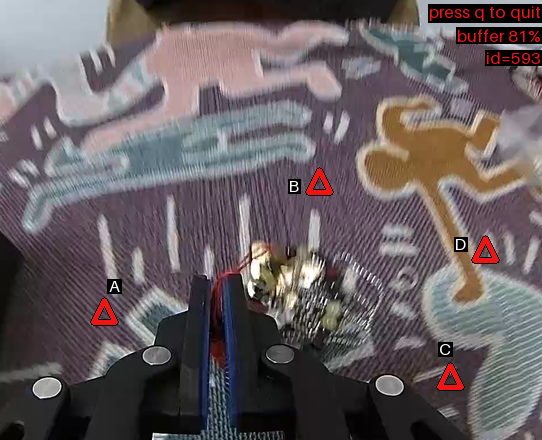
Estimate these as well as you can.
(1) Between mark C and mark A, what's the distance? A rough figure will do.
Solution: I'd say 20 cm.
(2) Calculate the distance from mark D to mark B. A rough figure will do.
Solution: They're about 13 cm apart.
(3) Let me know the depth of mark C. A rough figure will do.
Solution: Looks like 16 cm.
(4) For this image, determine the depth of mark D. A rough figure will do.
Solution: I'd say 21 cm.
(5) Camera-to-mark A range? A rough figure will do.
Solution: Somewhere near 18 cm.
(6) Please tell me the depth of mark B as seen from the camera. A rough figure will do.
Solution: That's 24 cm.
